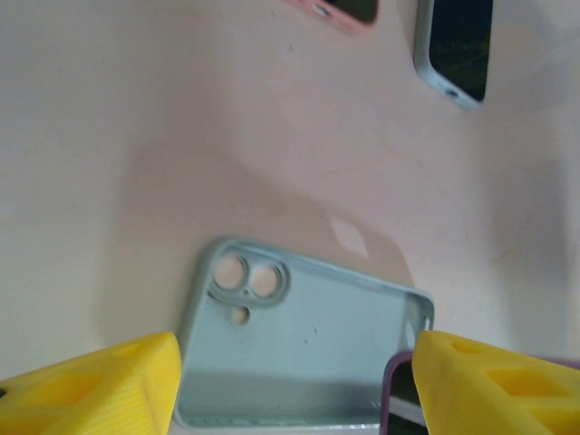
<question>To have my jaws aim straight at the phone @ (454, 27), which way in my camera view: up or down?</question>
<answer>Direction: up.</answer>
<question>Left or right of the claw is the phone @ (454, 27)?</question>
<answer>From what I can see, right.</answer>
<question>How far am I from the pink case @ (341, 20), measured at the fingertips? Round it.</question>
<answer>Approximately 17 cm.</answer>
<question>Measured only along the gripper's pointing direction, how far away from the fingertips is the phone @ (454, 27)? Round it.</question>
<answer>Around 20 cm forward.</answer>
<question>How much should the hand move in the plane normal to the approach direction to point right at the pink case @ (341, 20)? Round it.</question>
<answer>Shift 2 cm right and 8 cm up.</answer>
